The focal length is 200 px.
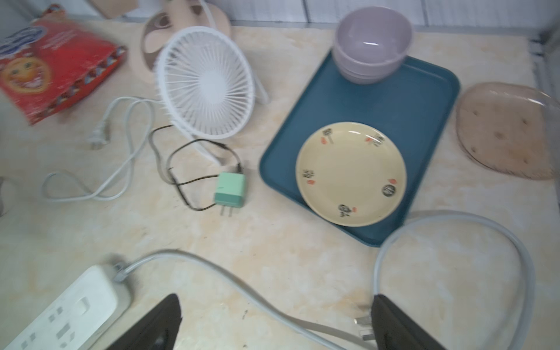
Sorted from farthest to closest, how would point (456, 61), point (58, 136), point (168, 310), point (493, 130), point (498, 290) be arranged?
point (58, 136) → point (456, 61) → point (493, 130) → point (498, 290) → point (168, 310)

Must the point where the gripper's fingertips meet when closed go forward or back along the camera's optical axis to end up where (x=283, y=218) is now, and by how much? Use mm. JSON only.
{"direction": "forward", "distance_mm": 189}

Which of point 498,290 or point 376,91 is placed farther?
point 376,91

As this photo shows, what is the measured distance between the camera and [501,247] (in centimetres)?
24.6

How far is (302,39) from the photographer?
1.254 ft

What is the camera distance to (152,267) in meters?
0.286

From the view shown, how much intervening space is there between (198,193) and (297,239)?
168 mm

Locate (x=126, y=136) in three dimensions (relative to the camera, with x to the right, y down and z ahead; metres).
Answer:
(-0.277, -0.076, 0.361)

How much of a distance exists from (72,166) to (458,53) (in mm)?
712

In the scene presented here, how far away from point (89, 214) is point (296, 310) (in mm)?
359

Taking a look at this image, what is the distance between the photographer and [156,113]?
0.368 metres

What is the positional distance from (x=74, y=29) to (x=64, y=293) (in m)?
0.464

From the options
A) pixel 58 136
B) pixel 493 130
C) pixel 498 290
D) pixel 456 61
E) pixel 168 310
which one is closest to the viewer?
pixel 168 310

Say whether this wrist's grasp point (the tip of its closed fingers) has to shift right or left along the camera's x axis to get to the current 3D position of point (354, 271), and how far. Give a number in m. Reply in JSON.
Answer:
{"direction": "right", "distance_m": 0.101}

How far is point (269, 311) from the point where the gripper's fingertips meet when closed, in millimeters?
190

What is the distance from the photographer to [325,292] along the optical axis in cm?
25.2

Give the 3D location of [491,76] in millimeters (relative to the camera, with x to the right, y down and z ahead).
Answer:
(351, -160, 319)

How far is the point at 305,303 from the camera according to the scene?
25.1 cm

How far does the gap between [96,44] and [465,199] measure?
688mm

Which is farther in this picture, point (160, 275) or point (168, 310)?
point (160, 275)

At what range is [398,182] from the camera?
257mm

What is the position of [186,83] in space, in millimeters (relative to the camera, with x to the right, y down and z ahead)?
(-114, -115, 248)

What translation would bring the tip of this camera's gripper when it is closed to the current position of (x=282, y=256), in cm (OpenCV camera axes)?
(0.7, 4.6, 17.4)

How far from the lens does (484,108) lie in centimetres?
29.8

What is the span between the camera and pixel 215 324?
255 mm

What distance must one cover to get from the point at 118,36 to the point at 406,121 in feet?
2.044
